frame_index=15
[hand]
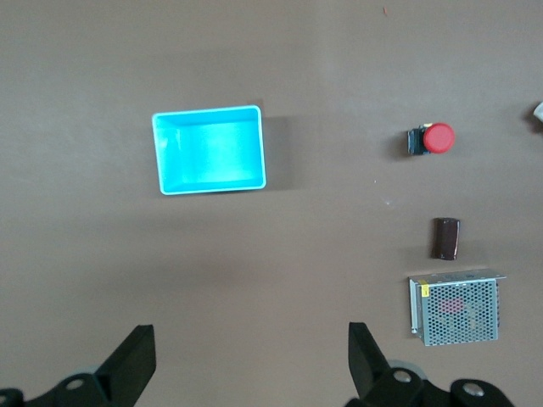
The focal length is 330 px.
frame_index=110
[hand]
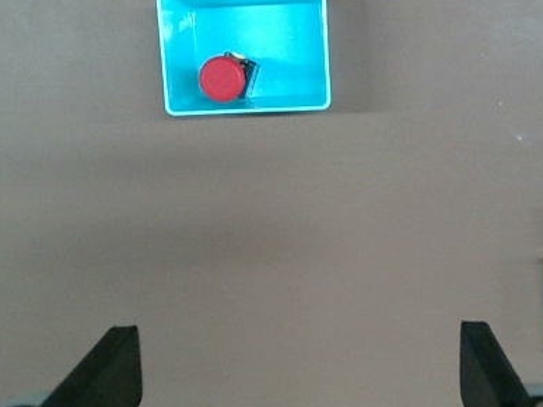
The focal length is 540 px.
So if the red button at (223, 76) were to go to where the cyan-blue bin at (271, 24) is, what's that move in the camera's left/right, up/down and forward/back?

right: 3.3cm, up: 5.8cm and forward: 6.9cm

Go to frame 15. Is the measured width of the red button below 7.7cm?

yep

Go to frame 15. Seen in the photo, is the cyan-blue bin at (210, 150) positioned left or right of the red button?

left

